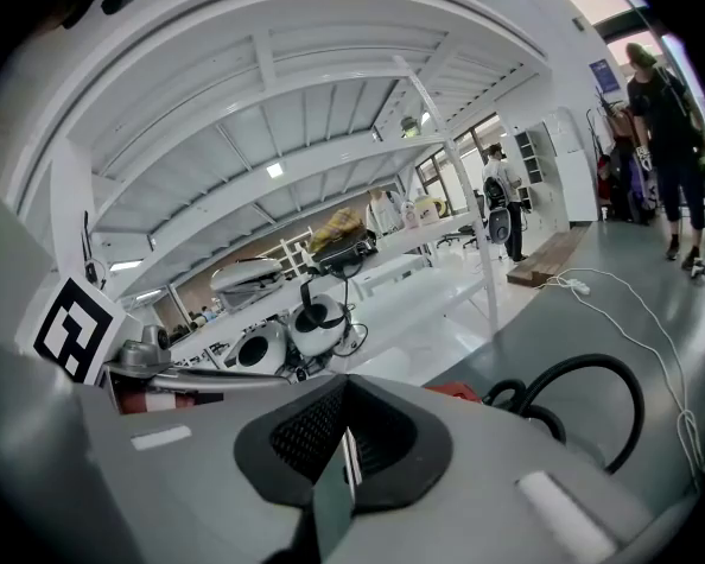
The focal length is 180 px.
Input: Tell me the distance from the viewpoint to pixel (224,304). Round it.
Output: Approx. 83 centimeters
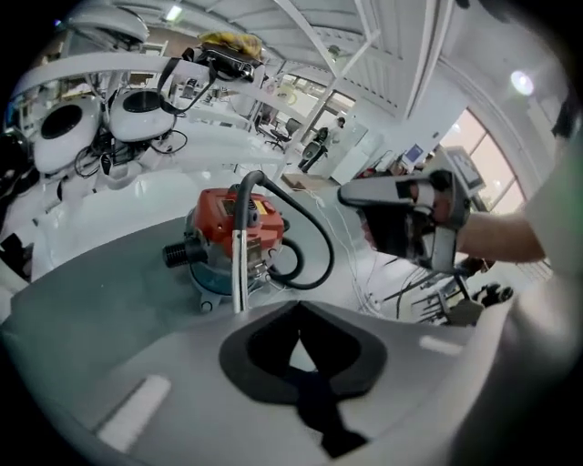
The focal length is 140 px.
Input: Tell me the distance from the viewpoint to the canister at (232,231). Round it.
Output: Approx. 28 centimeters
